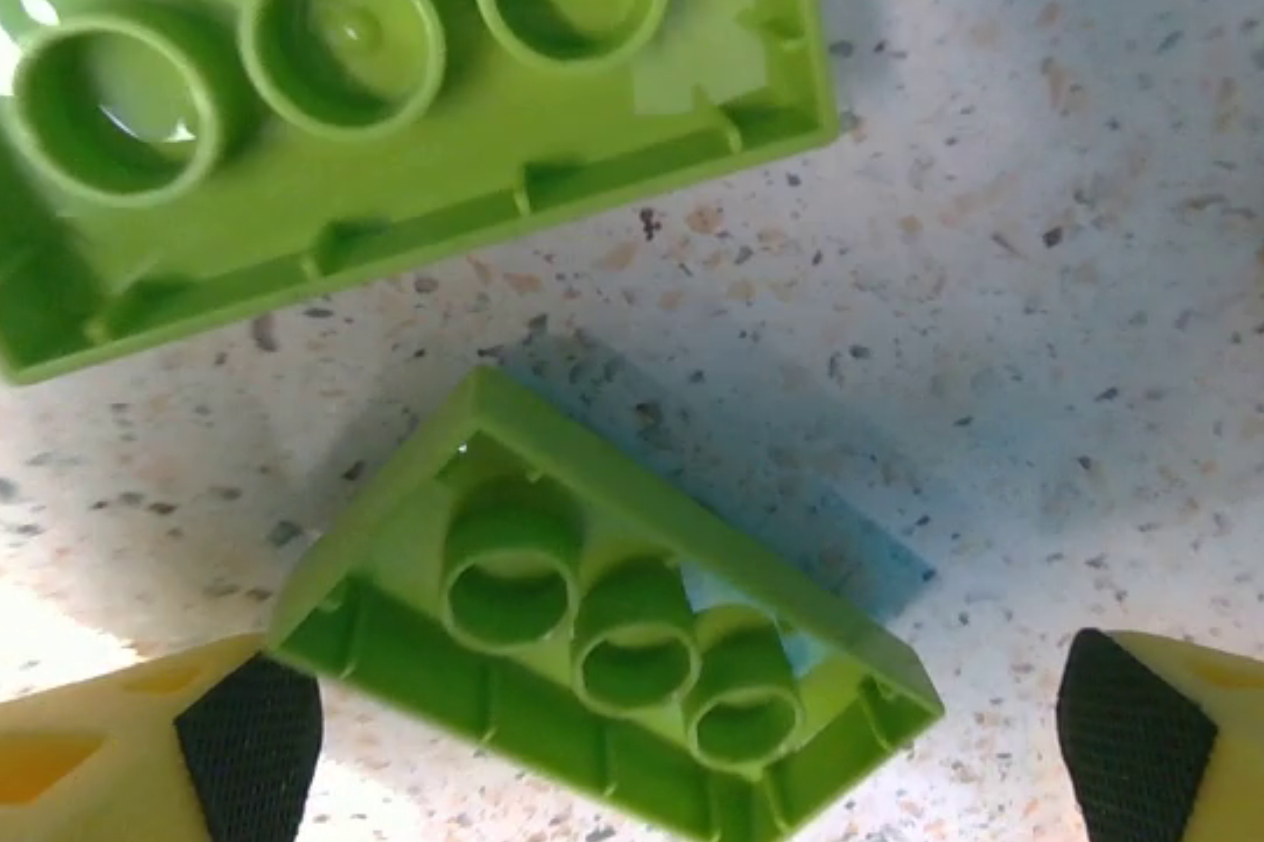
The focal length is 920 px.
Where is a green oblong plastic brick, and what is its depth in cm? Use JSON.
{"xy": [633, 649], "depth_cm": 9.6}
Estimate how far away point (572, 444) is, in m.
0.083
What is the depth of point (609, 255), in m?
0.084
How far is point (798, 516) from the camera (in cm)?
10.1
